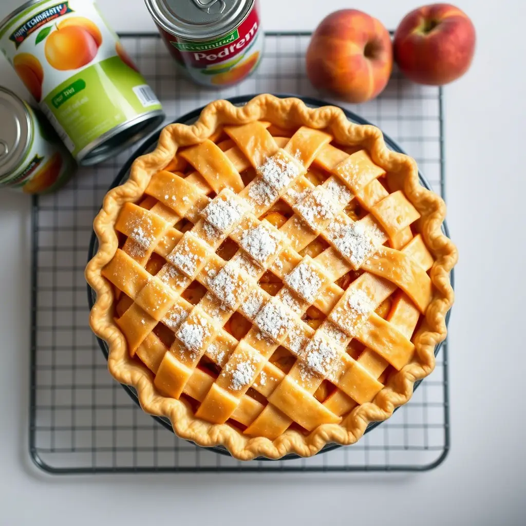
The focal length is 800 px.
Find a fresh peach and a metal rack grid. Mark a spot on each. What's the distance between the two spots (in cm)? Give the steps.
Fresh peach: at (350, 55), depth ≈ 58.5 cm
Metal rack grid: at (77, 357), depth ≈ 64.3 cm
Offset across the image ≈ 31.4 cm
Depth offset = 64.3 − 58.5 = 5.8 cm
Straight-line distance = √(offset across the image² + depth offset²) = √(31.4² + 5.8²) = 31.9 cm
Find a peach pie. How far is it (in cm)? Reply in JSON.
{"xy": [272, 279], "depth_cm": 54.9}
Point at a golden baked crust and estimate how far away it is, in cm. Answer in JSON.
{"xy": [343, 136], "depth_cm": 56.0}
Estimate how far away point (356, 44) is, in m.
0.588
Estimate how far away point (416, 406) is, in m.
0.641
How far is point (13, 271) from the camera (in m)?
0.651
